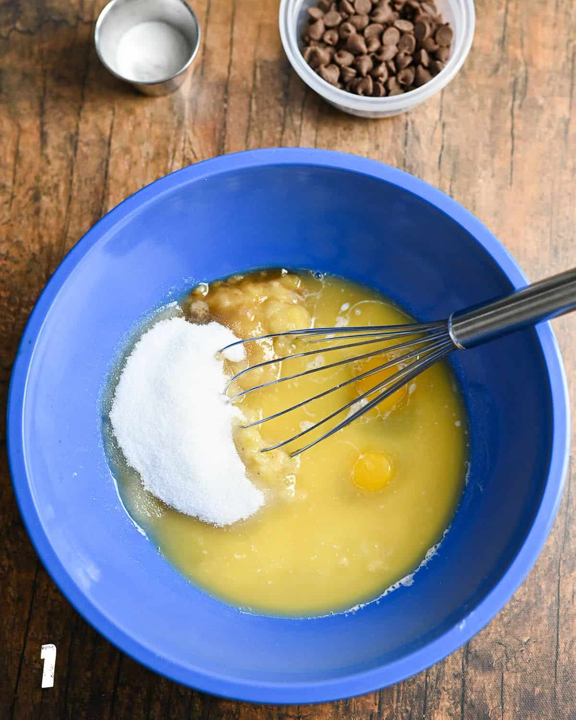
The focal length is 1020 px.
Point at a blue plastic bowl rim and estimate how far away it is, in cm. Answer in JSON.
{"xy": [353, 679], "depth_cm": 50.0}
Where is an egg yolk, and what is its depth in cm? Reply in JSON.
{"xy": [375, 381], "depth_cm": 60.4}
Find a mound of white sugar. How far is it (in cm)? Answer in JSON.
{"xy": [184, 421], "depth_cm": 56.7}
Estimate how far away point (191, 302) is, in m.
0.610
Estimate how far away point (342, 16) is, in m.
0.615
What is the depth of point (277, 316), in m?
0.596
